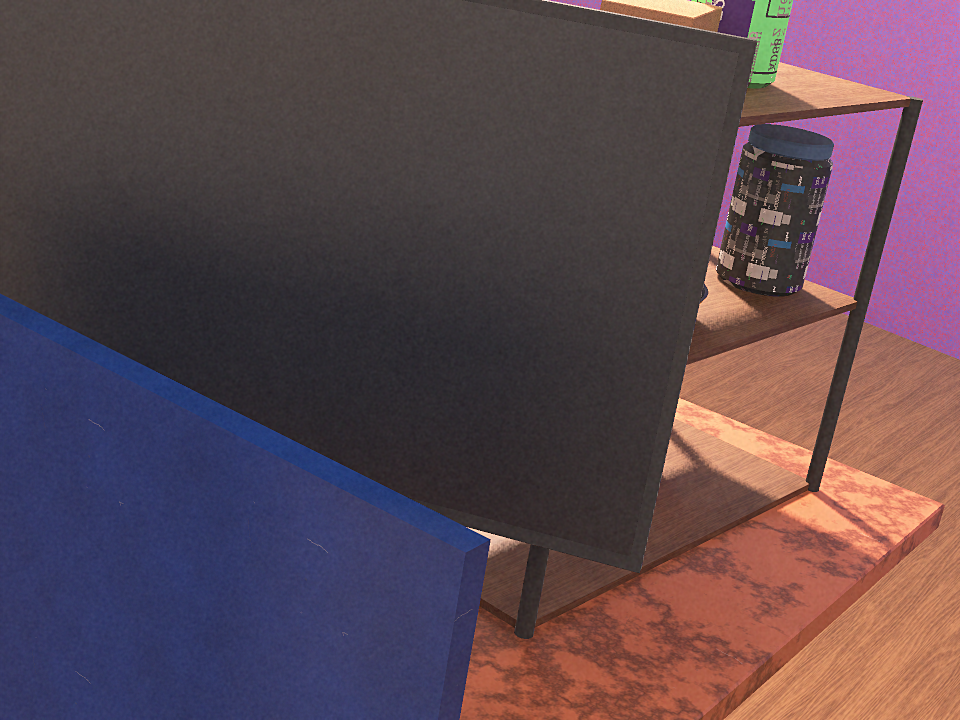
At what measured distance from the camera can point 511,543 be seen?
1.248 m

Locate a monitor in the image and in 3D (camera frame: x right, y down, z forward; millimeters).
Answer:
(387, 230), at (-63, -88, 966)

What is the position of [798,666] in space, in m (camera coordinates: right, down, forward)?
(0.579, 0.557, 2.569)

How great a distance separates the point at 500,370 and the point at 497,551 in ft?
0.985

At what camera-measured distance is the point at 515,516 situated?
39.79 inches

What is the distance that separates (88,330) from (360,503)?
1.443 feet

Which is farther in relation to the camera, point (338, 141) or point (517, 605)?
point (517, 605)

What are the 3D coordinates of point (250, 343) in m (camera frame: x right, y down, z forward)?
(-0.166, -0.012, 1.022)

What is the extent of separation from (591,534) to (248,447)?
340 millimetres

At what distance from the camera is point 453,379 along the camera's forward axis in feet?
3.244

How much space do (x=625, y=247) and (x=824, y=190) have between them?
47.7 centimetres

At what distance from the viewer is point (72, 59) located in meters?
0.987

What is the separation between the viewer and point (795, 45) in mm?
4540

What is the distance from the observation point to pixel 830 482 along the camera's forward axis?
1.489 m

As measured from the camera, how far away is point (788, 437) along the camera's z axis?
3554mm

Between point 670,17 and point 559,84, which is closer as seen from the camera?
point 559,84

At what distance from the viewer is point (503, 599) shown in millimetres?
1159

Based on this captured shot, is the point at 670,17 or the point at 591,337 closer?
the point at 591,337
